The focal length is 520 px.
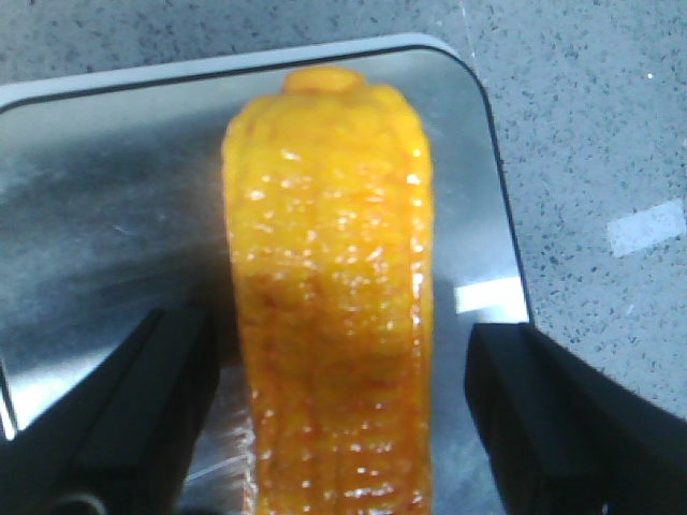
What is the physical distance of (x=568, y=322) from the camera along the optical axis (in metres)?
0.202

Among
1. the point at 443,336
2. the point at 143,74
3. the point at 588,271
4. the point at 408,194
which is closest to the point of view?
the point at 408,194

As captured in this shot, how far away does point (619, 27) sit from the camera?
211 millimetres

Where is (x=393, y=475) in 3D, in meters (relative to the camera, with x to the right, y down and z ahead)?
(0.009, 0.047, 0.103)

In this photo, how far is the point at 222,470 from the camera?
13.1 cm

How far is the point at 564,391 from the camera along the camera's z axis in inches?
3.42

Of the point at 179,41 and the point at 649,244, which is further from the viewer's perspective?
the point at 649,244

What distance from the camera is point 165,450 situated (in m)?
0.081

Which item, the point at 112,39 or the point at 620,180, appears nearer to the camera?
the point at 112,39

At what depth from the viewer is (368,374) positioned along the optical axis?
100 mm

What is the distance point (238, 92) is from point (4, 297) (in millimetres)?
71

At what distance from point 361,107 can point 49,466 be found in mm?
75

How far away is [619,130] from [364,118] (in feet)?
0.508

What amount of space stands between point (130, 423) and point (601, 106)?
201mm

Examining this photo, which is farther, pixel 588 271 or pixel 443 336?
pixel 588 271

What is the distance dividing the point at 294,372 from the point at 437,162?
7.6cm

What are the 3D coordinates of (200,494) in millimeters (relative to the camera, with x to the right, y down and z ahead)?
(-35, 64, 130)

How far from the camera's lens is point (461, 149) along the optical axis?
0.150 m

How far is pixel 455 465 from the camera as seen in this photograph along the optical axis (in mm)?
150

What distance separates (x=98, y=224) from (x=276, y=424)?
6.3 centimetres

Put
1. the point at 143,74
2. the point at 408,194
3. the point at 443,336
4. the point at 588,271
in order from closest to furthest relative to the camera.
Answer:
the point at 408,194, the point at 143,74, the point at 443,336, the point at 588,271

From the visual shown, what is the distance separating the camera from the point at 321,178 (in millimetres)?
95

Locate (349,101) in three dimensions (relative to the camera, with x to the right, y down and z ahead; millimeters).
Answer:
(1, -26, 102)
